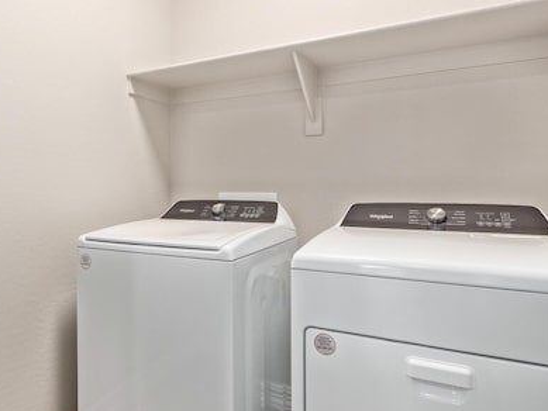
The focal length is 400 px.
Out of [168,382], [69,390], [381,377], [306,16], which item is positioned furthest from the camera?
[306,16]

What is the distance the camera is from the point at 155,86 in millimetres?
1942

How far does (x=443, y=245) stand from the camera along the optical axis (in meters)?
1.13

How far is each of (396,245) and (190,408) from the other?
0.76m

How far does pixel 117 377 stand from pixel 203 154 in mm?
1138

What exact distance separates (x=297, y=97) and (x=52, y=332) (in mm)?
1410

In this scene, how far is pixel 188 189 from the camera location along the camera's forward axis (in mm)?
2070

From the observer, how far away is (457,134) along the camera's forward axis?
1652 millimetres

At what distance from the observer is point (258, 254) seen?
4.30 feet

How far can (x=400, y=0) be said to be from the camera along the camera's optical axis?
168 centimetres

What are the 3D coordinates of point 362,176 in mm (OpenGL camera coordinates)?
(356, 125, -1766)

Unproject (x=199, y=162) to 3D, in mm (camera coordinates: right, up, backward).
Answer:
(-397, 225, -2037)

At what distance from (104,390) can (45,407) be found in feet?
0.96

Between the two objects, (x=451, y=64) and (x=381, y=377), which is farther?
(x=451, y=64)

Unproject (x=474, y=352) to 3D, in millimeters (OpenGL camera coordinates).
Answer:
(397, -299, -922)

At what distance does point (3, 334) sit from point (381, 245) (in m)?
1.20

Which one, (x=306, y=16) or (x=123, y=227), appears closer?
(x=123, y=227)

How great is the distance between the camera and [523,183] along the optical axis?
63.0 inches

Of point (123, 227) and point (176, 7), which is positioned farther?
point (176, 7)

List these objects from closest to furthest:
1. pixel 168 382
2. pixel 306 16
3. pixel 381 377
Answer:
1. pixel 381 377
2. pixel 168 382
3. pixel 306 16

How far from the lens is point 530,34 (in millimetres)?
1547

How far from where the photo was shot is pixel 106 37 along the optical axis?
1.60m

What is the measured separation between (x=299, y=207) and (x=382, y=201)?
346 mm
